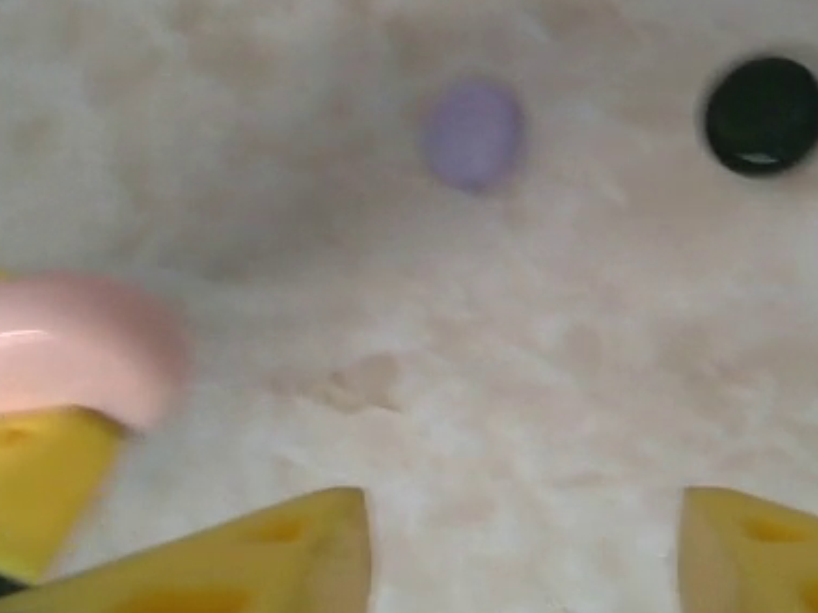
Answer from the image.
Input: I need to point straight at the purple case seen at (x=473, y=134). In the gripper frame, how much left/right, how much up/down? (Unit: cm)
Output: The in-plane displacement from the gripper axis to the purple case seen at (x=473, y=134) amounts to 2.0 centimeters left and 6.4 centimeters down.
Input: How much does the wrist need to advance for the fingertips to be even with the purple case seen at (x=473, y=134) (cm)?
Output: Looks like 28.9 centimeters.
